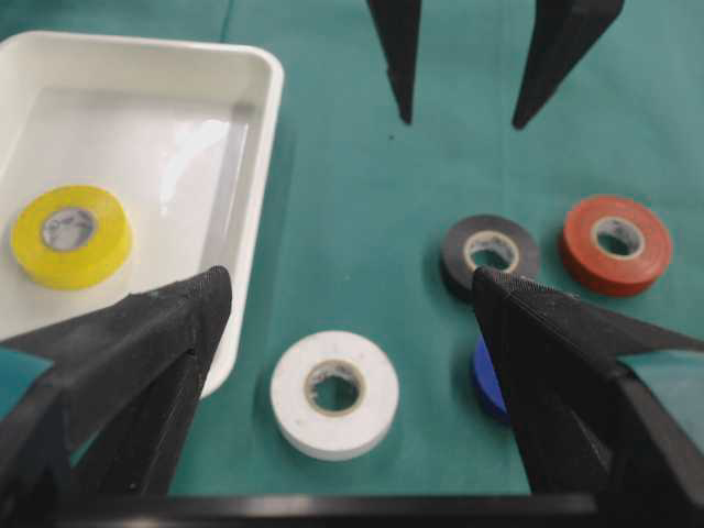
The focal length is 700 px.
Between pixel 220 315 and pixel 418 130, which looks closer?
pixel 220 315

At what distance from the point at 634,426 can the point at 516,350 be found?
48mm

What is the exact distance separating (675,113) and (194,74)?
0.394 metres

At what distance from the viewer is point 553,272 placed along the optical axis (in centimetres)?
48.8

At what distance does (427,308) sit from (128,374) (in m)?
0.368

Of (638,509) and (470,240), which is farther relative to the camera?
(470,240)

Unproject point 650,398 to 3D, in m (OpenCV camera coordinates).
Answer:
(0.040, 0.018, 0.089)

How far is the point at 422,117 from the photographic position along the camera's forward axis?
0.563 meters

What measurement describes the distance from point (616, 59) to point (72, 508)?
0.621 meters

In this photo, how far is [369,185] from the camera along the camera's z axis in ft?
1.716

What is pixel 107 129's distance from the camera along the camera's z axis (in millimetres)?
542

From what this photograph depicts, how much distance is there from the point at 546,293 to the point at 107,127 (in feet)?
1.564

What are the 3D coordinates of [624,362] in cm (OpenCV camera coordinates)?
(4.0, 1.5, 9.8)

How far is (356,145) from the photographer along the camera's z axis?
1.783 feet

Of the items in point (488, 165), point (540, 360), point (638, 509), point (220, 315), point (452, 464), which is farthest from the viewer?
point (488, 165)

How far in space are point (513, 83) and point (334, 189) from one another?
190 mm

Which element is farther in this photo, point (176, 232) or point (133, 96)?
point (133, 96)

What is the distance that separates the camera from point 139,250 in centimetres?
48.3

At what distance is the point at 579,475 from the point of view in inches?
4.82

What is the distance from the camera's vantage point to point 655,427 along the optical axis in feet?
0.285

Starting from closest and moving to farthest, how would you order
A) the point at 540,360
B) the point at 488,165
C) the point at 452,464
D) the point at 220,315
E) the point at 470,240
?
the point at 540,360
the point at 220,315
the point at 452,464
the point at 470,240
the point at 488,165

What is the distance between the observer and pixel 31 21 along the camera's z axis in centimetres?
60.9

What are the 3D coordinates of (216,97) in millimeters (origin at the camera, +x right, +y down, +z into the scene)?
(-100, -130, 559)
